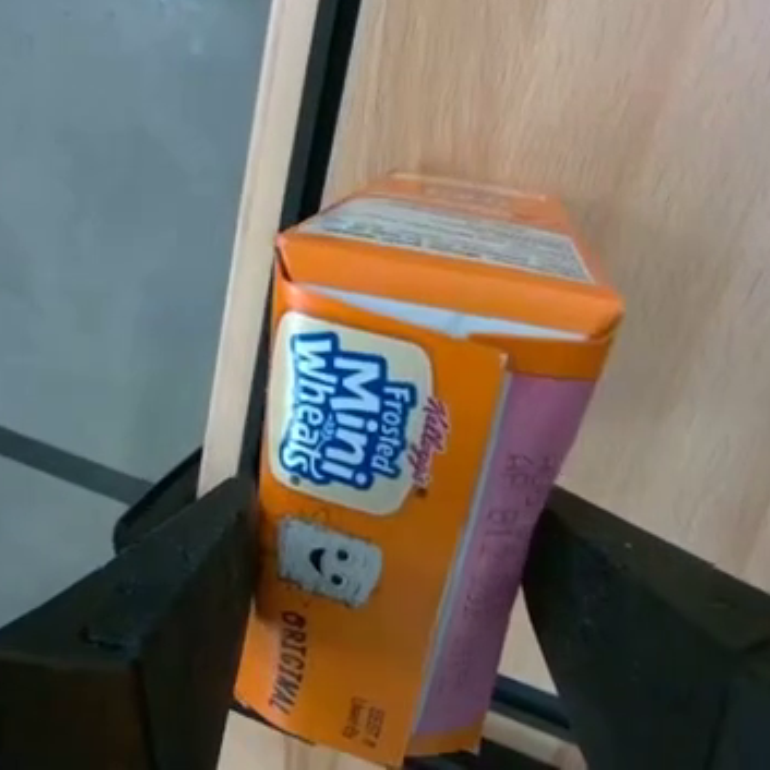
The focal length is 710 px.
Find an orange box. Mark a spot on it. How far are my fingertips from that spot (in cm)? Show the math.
Where the fingertips would meet: at (388, 507), depth ≈ 11.0 cm
Orange box: at (450, 308), depth ≈ 7.8 cm
Ahead = object depth − fingertip depth = 7.8 − 11.0 = -3.2 cm
Right of the fingertips ≈ 0.4 cm
Down from the fingertips ≈ -2.7 cm
Straight-line distance = √(ahead² + right² + down²) = √((-3.2)² + 0.4² + (-2.7)²) = 4.2 cm
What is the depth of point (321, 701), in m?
0.098
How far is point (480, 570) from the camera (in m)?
0.087
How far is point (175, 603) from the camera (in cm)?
6.6
